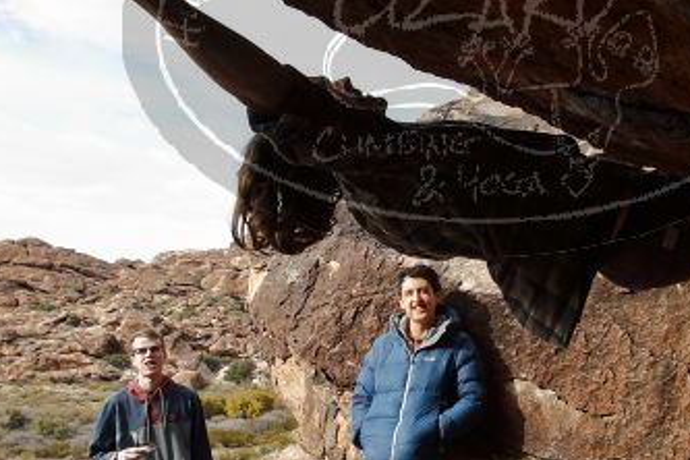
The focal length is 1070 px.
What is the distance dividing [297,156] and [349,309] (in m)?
3.32

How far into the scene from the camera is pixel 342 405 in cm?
682

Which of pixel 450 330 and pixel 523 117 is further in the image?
pixel 523 117

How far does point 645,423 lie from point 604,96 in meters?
2.82

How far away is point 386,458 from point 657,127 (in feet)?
9.42

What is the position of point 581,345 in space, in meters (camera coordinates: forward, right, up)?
(5.55, 1.25, -0.61)

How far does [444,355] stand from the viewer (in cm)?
544

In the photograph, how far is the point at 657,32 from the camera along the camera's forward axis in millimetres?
2441

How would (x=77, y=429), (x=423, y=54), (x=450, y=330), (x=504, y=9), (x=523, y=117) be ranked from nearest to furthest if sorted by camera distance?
(x=504, y=9), (x=423, y=54), (x=450, y=330), (x=523, y=117), (x=77, y=429)

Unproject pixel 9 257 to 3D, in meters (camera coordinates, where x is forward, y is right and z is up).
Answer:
(49.63, -14.66, -1.27)

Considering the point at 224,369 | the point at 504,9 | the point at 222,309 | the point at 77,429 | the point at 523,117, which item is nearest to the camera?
the point at 504,9

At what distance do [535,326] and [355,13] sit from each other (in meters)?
1.50

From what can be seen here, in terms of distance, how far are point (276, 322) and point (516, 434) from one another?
2.10m

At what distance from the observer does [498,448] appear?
5.74 m

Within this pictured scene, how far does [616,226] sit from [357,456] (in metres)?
3.23

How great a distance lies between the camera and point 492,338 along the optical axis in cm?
585

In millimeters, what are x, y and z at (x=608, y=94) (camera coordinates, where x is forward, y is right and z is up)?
(2925, 735, 380)

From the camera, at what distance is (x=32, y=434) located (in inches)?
966

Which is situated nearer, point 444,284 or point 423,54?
point 423,54

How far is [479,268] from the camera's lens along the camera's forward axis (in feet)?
19.9

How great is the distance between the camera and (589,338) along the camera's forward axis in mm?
5537

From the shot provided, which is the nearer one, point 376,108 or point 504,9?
point 504,9

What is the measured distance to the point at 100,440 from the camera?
5.68 metres
